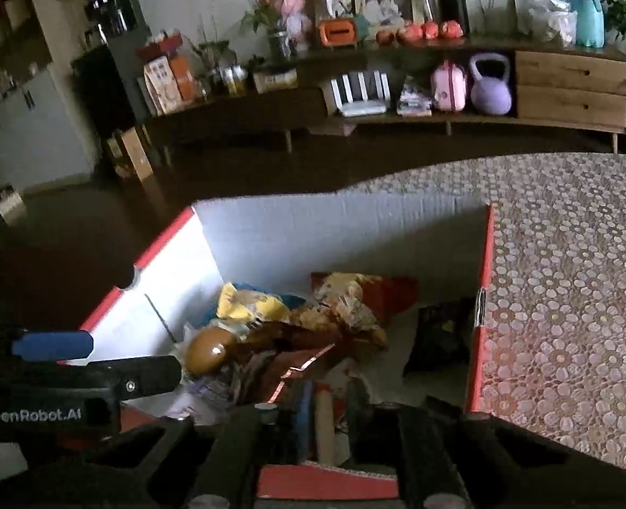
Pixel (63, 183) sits 284.2 centimeters from the camera.
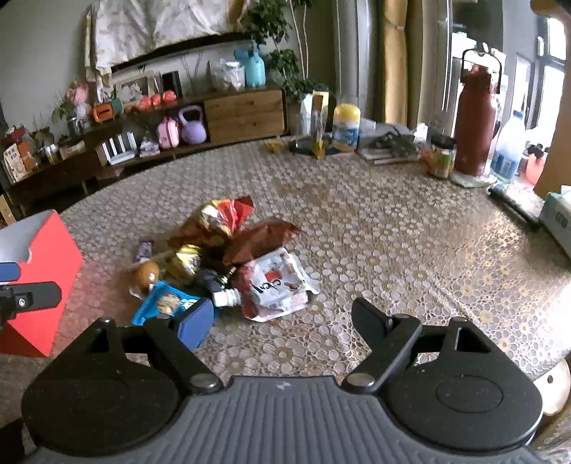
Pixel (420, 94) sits 131.0 centimeters from the camera.
